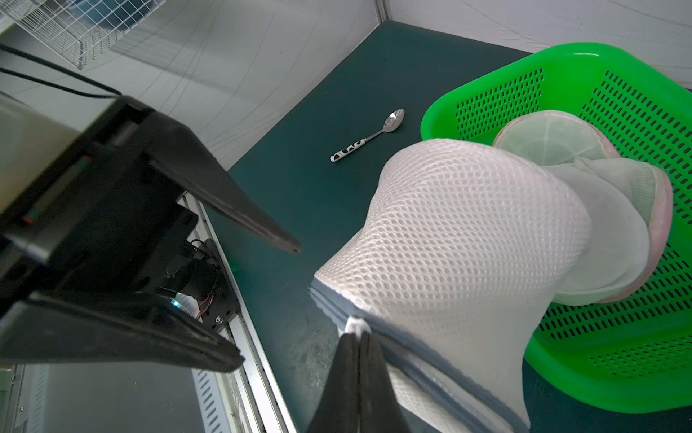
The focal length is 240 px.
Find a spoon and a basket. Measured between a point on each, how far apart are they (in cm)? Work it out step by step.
Spoon: pixel (368, 139), depth ≈ 53.2 cm
Basket: pixel (562, 56), depth ≈ 33.9 cm
Offset across the image ≈ 26.4 cm
Depth offset = 53.2 − 33.9 = 19.3 cm
Total distance = √(offset across the image² + depth offset²) = √(26.4² + 19.3²) = 32.7 cm
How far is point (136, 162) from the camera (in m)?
0.107
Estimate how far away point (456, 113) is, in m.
0.383
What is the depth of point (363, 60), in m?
0.694
